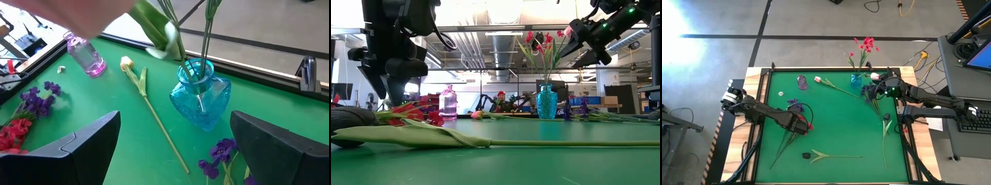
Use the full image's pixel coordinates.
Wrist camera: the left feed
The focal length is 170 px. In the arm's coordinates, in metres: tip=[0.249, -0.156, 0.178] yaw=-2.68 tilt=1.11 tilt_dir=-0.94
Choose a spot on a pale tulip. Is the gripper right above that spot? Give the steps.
Pale tulip: at (127, 62)
Where the gripper would land: (209, 183)
Offset right in the picture ≈ -0.155 m
Offset up in the picture ≈ 0.281 m
Picture right, in the arm's axes = (cos(yaw), sin(yaw)) = (cos(-2.68), sin(-2.68)) = (-0.895, -0.445)
Picture up, in the arm's axes = (-sin(yaw), cos(yaw)) = (0.445, -0.895)
Move = offset right × picture right + offset up × picture up = -0.155 × (-0.895, -0.445) + 0.281 × (0.445, -0.895) = (0.264, -0.183) m
New position = tip + move = (0.249, -0.156) + (0.264, -0.183) = (0.513, -0.339) m
Length of the move = √(0.264² + (-0.183)²) = 0.321 m
Lined up (within 0.02 m)? 0.321 ≥ 0.02, so no
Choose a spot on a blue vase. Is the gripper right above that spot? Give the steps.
Blue vase: at (202, 100)
Where the gripper would land: (209, 183)
Offset right in the picture ≈ 0.015 m (as if seen from straight overhead; perspective puts the point's pixel left of the landing spot)
Offset up in the picture ≈ 0.074 m
Picture right, in the arm's axes = (cos(yaw), sin(yaw)) = (cos(-2.68), sin(-2.68)) = (-0.895, -0.445)
Picture up, in the arm's axes = (-sin(yaw), cos(yaw)) = (0.445, -0.895)
Move = offset right × picture right + offset up × picture up = 0.015 × (-0.895, -0.445) + 0.074 × (0.445, -0.895) = (0.020, -0.073) m
New position = tip + move = (0.249, -0.156) + (0.020, -0.073) = (0.269, -0.229) m
Length of the move = √(0.020² + (-0.073)²) = 0.076 m
Lined up (within 0.02 m)? 0.076 ≥ 0.02, so no
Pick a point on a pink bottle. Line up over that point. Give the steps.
Pink bottle: at (84, 54)
Where the gripper would land: (209, 183)
Offset right in the picture ≈ -0.256 m
Offset up in the picture ≈ 0.295 m
Picture right, in the arm's axes = (cos(yaw), sin(yaw)) = (cos(-2.68), sin(-2.68)) = (-0.895, -0.445)
Picture up, in the arm's axes = (-sin(yaw), cos(yaw)) = (0.445, -0.895)
Move = offset right × picture right + offset up × picture up = -0.256 × (-0.895, -0.445) + 0.295 × (0.445, -0.895) = (0.360, -0.150) m
New position = tip + move = (0.249, -0.156) + (0.360, -0.150) = (0.609, -0.306) m
Length of the move = √(0.360² + (-0.150)²) = 0.390 m
Lined up to begin with (within 0.02 m)? 0.390 ≥ 0.02, so no
